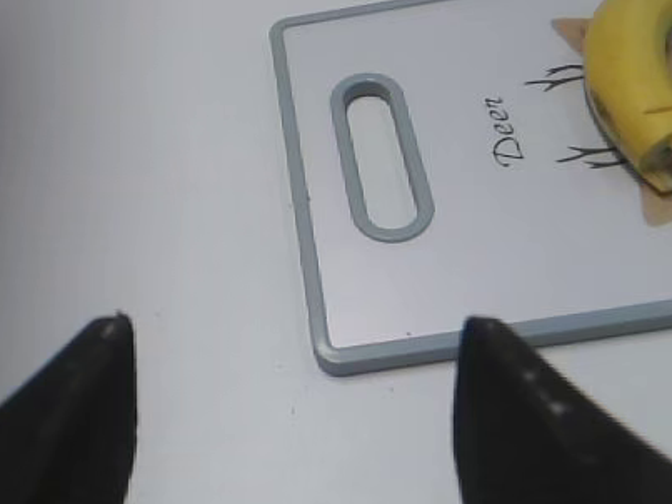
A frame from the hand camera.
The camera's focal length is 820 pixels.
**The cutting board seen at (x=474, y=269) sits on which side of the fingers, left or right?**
Right.

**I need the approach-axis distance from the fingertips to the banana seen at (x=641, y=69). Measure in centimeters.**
28.5 centimeters.

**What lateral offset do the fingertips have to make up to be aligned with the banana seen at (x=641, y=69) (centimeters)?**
Right: 17.0 centimeters.

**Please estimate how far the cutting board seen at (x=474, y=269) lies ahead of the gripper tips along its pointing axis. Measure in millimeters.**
228 millimeters.

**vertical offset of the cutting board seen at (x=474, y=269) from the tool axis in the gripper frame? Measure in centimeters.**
Down: 10.3 centimeters.

